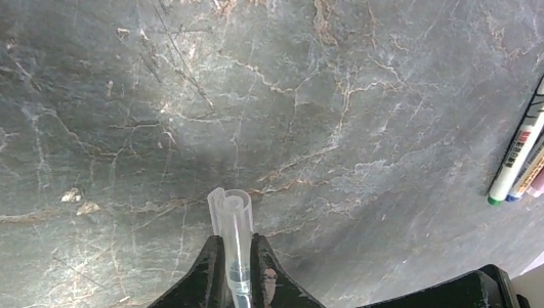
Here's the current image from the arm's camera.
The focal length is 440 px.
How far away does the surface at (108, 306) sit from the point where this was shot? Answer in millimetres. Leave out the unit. 151
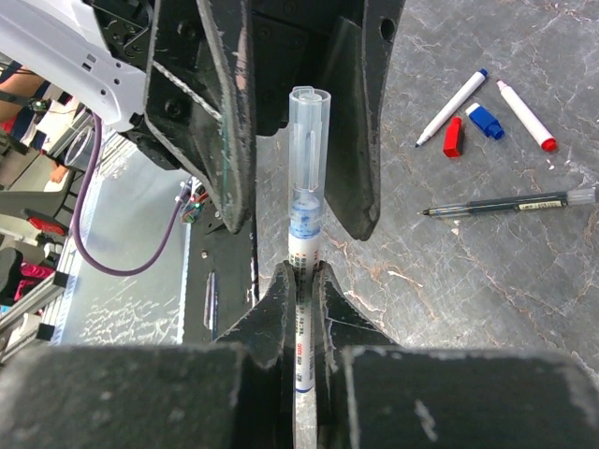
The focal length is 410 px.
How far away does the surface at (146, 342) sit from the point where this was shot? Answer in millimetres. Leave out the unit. 543
